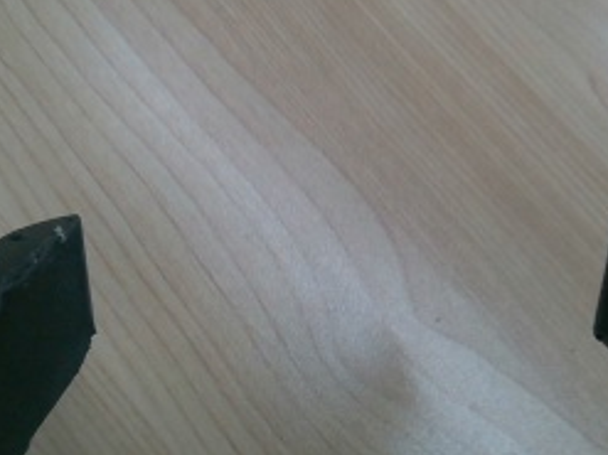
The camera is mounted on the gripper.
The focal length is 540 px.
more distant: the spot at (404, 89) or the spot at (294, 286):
the spot at (404, 89)
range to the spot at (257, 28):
18 cm
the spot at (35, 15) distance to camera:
17 cm
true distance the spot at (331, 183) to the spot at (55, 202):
8 cm
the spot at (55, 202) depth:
15 cm
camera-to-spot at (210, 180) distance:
16 cm
